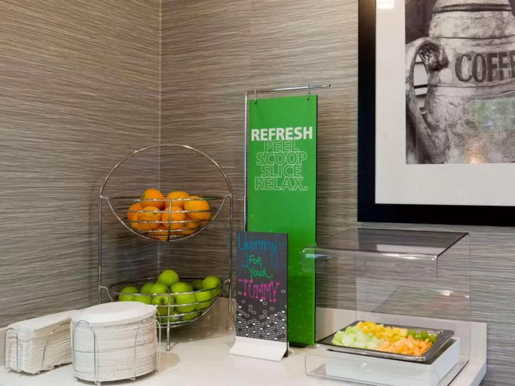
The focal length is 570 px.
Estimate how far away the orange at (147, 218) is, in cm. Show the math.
Edge pixels: (134, 213), (161, 213)
Actual size ~ 8.1 cm
Apparent size = 161 - 134 = 27 px
Depth = focal length * actual size / apparent size = 570 * 8.1 / 27 = 171.0 cm
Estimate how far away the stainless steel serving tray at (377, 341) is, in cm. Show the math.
Edge pixels: (321, 339), (442, 353)
Actual size ~ 29.4 cm
Apparent size = sqrt((442 - 321)**2 + (353 - 339)**2) = 122 px
Depth = focal length * actual size / apparent size = 570 * 29.4 / 122 = 137.4 cm
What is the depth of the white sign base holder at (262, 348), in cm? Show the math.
Edge pixels: (232, 345), (286, 351)
Actual size ~ 15.7 cm
Apparent size = sqrt((286 - 232)**2 + (351 - 345)**2) = 54 px
Depth = focal length * actual size / apparent size = 570 * 15.7 / 54 = 165.7 cm
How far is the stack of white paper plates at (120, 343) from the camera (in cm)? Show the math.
Edge pixels: (71, 344), (159, 344)
Actual size ~ 21.1 cm
Apparent size = 159 - 71 = 88 px
Depth = focal length * actual size / apparent size = 570 * 21.1 / 88 = 136.7 cm
